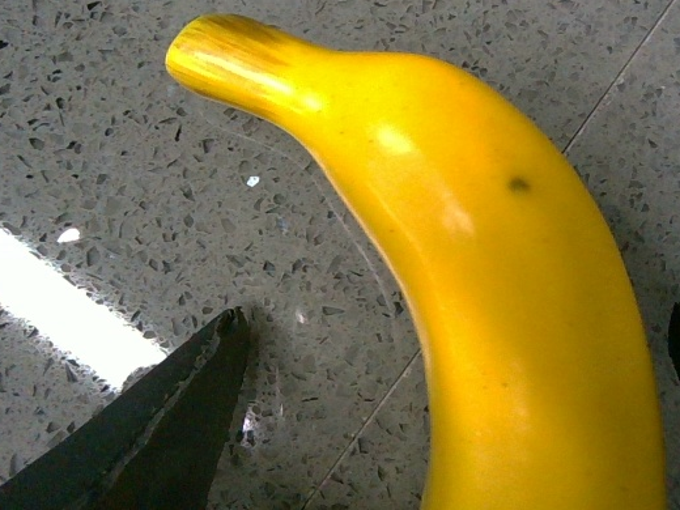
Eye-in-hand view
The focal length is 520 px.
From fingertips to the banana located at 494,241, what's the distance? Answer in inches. Estimated at 1.2 inches.
